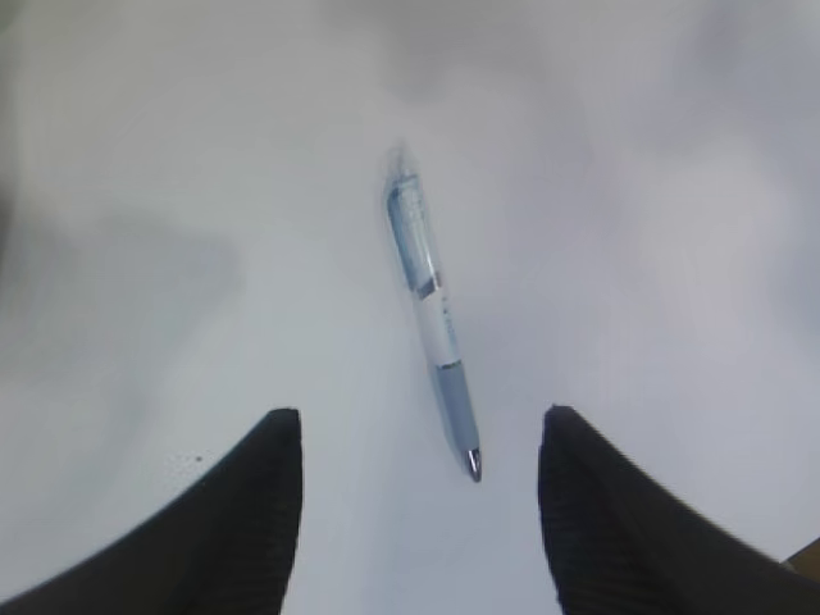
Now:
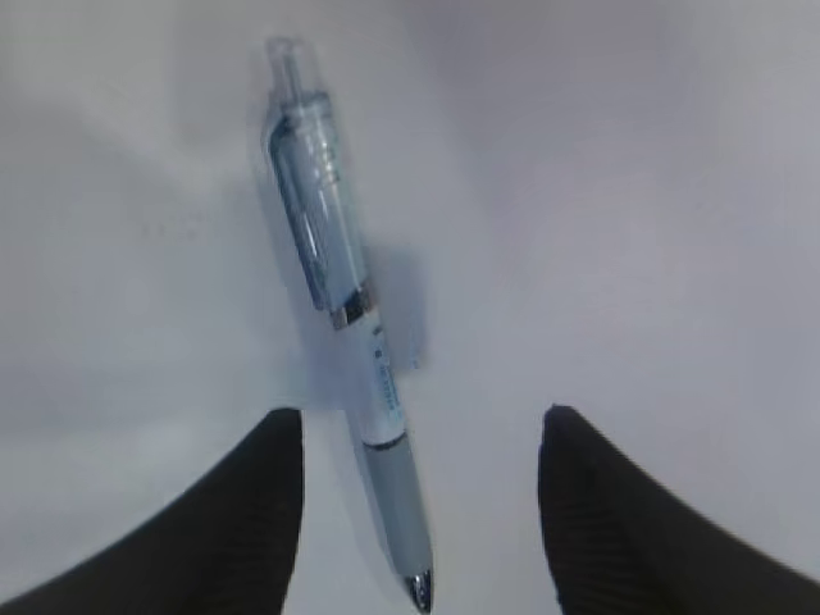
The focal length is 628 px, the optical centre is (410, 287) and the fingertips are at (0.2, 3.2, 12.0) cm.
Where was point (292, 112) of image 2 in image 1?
[399, 185]
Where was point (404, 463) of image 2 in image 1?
[459, 376]
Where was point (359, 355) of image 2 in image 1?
[433, 313]
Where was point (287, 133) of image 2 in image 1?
[397, 196]
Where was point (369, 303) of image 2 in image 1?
[440, 283]
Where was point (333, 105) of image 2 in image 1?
[418, 182]
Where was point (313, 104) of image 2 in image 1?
[410, 180]
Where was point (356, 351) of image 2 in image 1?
[431, 311]
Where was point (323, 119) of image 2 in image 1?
[415, 187]
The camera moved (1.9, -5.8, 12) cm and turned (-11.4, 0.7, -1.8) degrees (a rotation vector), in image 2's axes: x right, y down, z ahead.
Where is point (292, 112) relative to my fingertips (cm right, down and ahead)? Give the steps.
Match in image 1: (399, 185)
Lens distortion: small
Without the rotation = (399, 185) rotated by (11.4, -0.7, 1.8) degrees = (396, 50)
Disparity in x = 396 - 292 = 104 px
Pixels from centre = 396 - 410 = -14 px
Depth = (focal length * move right - pixels from centre * move ahead) / disparity = (628 * 1.9 - (-14) * 12) / 104 = (1193.2 - (-168)) / 104 = 1361.2 / 104 = 13.1 cm
Right of the camera = (x - centre x) * depth / focal length = (292 - 410) * 13.1 / 628 = -2.5 cm
Down from the camera = (y - centre y) * depth / focal length = (112 - 287) * 13.1 / 628 = -3.7 cm
From the fingertips = (right, down, depth) - fingertips = (-2.5, -3.7, 13.1) - (0.2, 3.2, 12.0) = (-2.7, -6.9, 1.1) cm
Would closing now pinch that exact spot? no
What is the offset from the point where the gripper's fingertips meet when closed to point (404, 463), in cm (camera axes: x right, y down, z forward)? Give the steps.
Match in image 1: (459, 376)
Lens distortion: small
Without the rotation = (459, 376) rotated by (11.4, -0.7, 1.8) degrees = (450, 252)
Disparity in y = 252 - 463 = -211 px
Pixels from centre = 252 - 287 = -35 px
Depth = (focal length * move down - pixels from centre * move ahead) / disparity = (628 * (-5.8) - (-35) * 12) / (-211) = (-3642.4 - (-420)) / (-211) = -3222.4 / (-211) = 15.3 cm
Right of the camera = (x - centre x) * depth / focal length = (404 - 410) * 15.3 / 628 = -0.1 cm
Down from the camera = (y - centre y) * depth / focal length = (463 - 287) * 15.3 / 628 = 4.3 cm
From the fingertips = (right, down, depth) - fingertips = (-0.1, 4.3, 15.3) - (0.2, 3.2, 12.0) = (-0.3, 1.1, 3.3) cm
Would closing now pinch that exact spot? no
